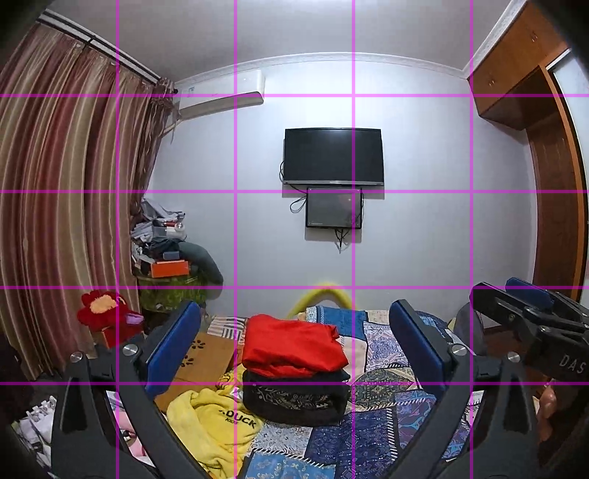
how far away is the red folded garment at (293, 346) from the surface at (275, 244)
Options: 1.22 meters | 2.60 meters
1.22 meters
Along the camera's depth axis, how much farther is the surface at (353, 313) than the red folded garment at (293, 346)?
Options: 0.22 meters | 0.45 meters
0.45 meters
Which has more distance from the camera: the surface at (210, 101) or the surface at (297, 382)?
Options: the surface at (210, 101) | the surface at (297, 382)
the surface at (210, 101)
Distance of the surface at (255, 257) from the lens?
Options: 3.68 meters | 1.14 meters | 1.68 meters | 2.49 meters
1.68 meters
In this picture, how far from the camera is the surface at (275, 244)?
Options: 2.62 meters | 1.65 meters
1.65 meters
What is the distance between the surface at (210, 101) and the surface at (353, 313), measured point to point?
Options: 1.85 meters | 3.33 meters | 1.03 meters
1.85 meters
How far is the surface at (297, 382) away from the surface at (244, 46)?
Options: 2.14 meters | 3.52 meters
2.14 meters
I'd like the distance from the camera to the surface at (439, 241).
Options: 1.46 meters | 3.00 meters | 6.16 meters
1.46 meters
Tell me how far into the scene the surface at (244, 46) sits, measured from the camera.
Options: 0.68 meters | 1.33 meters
1.33 meters
